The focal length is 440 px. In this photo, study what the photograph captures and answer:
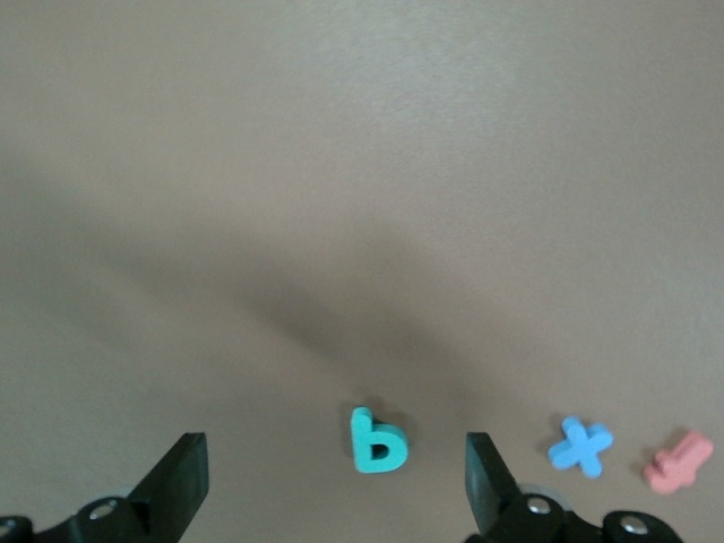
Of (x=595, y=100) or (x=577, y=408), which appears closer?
(x=595, y=100)

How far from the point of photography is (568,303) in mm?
195

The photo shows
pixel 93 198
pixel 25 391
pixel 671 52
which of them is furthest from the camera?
pixel 25 391

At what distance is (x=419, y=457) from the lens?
0.704 feet

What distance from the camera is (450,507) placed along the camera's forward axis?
0.720ft

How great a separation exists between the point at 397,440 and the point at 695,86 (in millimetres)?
195

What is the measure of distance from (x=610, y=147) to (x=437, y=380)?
0.126m

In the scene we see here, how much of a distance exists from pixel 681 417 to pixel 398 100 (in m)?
0.195

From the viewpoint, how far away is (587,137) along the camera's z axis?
0.592ft

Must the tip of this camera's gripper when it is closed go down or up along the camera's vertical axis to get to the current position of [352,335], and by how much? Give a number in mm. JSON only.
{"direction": "up", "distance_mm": 35}

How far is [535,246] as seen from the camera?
0.191 metres

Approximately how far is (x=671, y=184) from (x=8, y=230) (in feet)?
0.960

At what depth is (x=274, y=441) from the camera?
0.708ft

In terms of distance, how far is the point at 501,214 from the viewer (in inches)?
7.42

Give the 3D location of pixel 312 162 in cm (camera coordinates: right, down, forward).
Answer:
(-2.3, -4.9, 18.7)

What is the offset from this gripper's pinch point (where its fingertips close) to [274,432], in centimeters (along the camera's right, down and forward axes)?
(-3.4, 1.5, 5.0)

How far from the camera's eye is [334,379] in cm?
20.8

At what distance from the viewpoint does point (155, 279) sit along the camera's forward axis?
0.201 metres

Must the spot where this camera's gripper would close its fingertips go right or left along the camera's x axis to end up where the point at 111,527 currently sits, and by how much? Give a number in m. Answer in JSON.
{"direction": "left", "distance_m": 0.047}

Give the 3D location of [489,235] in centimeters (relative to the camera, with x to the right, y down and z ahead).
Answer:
(5.4, -1.8, 19.1)

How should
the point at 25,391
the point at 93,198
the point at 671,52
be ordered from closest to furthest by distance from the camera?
the point at 671,52, the point at 93,198, the point at 25,391

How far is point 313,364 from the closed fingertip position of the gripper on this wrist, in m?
0.049

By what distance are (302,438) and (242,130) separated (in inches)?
5.75

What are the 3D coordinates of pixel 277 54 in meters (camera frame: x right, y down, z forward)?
(-0.036, -0.091, 0.178)

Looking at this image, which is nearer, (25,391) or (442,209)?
(442,209)

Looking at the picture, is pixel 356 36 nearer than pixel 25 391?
Yes
